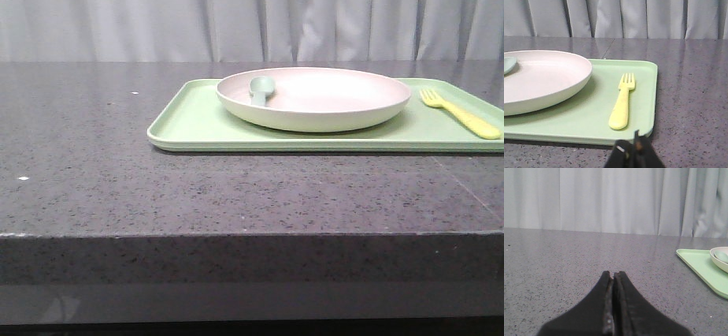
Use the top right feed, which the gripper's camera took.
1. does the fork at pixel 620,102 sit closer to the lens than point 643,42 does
yes
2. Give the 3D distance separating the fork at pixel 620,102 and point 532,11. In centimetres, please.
51.3 centimetres
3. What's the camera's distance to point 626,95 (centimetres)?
38.8 centimetres
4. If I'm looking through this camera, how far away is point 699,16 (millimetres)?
699 millimetres
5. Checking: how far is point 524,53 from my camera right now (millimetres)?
520 millimetres
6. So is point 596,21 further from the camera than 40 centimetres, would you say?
yes
